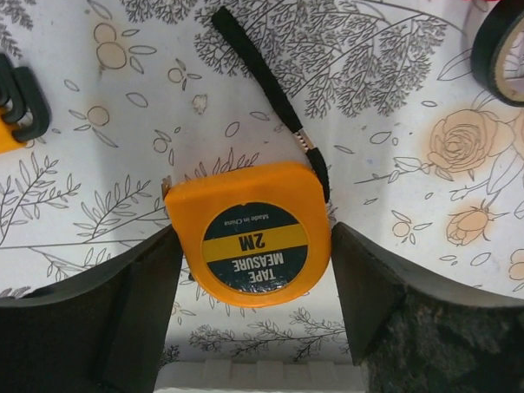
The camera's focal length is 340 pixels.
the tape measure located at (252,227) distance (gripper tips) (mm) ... 19
